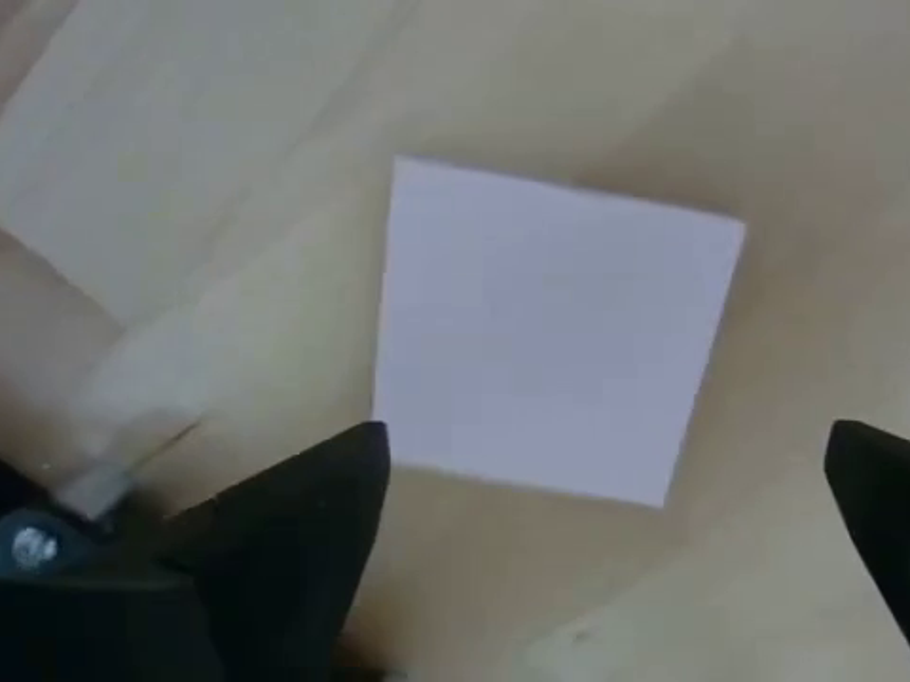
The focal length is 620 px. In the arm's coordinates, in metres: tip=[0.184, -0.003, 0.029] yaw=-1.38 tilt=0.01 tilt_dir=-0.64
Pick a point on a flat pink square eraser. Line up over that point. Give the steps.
Flat pink square eraser: pixel (552, 332)
Going straight down, the gripper lands at: (588, 366)
Offset right in the picture ≈ -0.008 m
Offset up in the picture ≈ 0.009 m
Picture right, in the arm's axes = (cos(yaw), sin(yaw)) = (cos(-1.38), sin(-1.38)) = (0.190, -0.982)
Picture up, in the arm's axes = (-sin(yaw), cos(yaw)) = (0.982, 0.190)
Move = offset right × picture right + offset up × picture up = -0.008 × (0.190, -0.982) + 0.009 × (0.982, 0.190) = (0.007, 0.010) m
Target = tip + move = (0.184, -0.003) + (0.007, 0.010) = (0.191, 0.007) m
Length of the move = √(0.007² + 0.010²) = 0.012 m
Lined up to begin with (within 0.02 m)? 0.012 < 0.02, so yes
